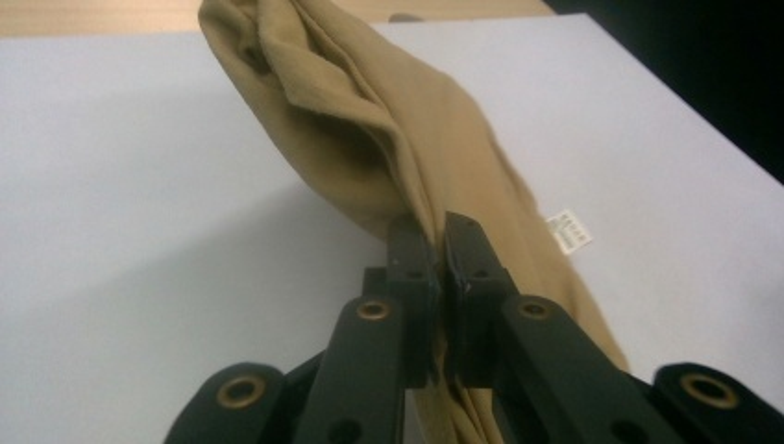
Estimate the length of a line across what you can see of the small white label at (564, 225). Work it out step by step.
Actual span ≈ 2.6 cm
Endpoints: (557, 213), (579, 247)
Span in pixels = √((579 - 557)² + (247 - 213)²) = 40 px
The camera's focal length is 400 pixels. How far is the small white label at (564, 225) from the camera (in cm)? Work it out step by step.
Distance = focal length · actual span / span in pixels = 400 · 2.6 / 40 = 26.0 cm
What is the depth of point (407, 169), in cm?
10.2
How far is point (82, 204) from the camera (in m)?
0.17
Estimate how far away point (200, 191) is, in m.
0.19
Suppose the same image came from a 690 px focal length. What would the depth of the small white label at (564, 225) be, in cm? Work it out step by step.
Distance = focal length · actual span / span in pixels = 690 · 2.6 / 40 = 44.9 cm
